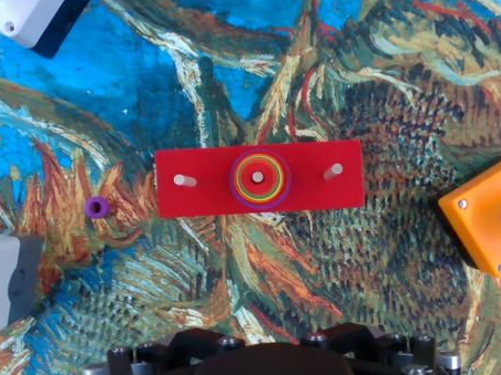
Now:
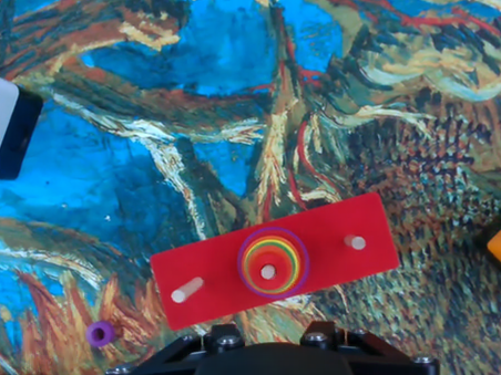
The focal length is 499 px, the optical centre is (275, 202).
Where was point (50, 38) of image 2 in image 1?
out of view
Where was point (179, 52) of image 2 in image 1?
out of view
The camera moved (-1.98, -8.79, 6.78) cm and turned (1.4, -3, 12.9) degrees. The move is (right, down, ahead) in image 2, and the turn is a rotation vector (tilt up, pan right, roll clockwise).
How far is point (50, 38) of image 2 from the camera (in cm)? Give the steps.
Same point in image 1: out of view, so can't triangulate
Depth by eye ~ 37.9 cm
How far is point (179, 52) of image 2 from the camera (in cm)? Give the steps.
Same point in image 1: out of view, so can't triangulate
Depth by eye ~ 37.4 cm
